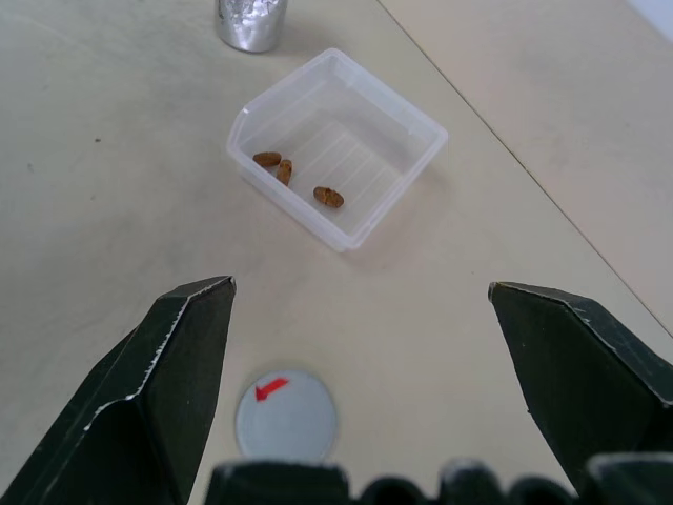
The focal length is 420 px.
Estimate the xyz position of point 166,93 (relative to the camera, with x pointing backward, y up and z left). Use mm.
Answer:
(-289, 112, 115)

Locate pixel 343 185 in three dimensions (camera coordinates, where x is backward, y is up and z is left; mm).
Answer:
(-296, 47, -9)

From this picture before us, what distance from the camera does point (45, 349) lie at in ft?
0.638

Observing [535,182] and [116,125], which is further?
[535,182]

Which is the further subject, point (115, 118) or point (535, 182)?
point (535, 182)

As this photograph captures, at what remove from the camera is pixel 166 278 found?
229 millimetres

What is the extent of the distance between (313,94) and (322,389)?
0.230 m

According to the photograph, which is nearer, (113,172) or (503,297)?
(503,297)

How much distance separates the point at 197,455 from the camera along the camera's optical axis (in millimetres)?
75

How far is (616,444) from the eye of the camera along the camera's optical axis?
0.063 m

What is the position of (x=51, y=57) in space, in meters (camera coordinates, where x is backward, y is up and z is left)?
(-0.272, 0.129, 0.186)

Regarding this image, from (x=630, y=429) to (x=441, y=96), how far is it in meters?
0.371

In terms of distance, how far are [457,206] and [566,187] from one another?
0.425 ft

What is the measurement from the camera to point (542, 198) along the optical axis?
1.183 ft

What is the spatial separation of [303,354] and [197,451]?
159mm

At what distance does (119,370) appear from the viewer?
0.062 metres

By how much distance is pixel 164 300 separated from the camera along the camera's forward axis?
0.077m

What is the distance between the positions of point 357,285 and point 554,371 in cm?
18.9

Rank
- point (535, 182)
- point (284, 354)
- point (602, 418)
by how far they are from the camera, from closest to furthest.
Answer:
1. point (602, 418)
2. point (284, 354)
3. point (535, 182)

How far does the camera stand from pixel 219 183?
0.270m

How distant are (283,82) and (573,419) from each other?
0.287 metres

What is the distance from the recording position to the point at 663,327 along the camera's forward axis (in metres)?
0.328

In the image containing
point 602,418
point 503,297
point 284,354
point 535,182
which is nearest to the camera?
point 602,418
